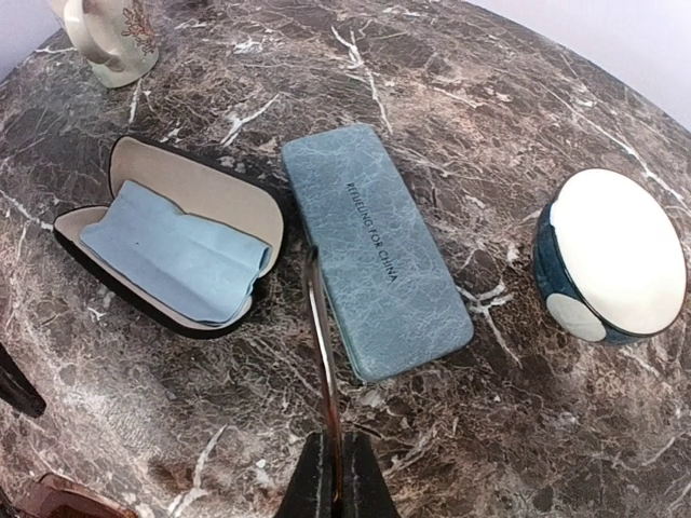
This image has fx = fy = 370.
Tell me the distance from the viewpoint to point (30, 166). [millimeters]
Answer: 287 mm.
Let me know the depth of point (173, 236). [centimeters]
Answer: 23.3 cm.
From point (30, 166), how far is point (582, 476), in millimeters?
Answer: 547 mm.
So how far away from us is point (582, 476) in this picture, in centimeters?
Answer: 17.7 cm.
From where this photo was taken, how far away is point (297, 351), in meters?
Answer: 0.217 m.
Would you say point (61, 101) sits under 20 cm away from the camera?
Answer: No.
